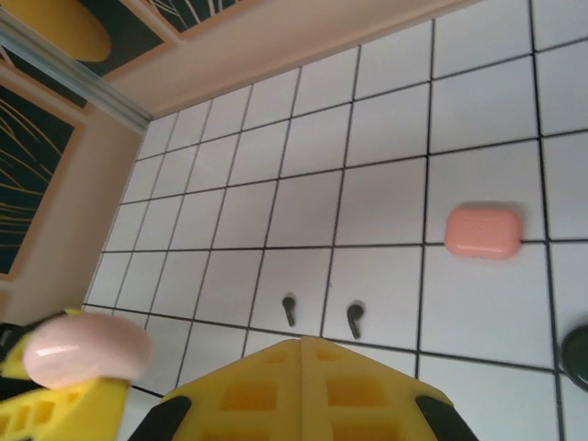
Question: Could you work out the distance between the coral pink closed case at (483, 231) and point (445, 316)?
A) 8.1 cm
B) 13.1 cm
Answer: A)

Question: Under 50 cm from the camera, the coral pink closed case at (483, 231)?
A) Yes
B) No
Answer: A)

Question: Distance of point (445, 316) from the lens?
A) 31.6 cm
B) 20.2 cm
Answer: A)

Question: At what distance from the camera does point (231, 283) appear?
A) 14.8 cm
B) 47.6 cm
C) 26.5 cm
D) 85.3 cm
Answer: B)

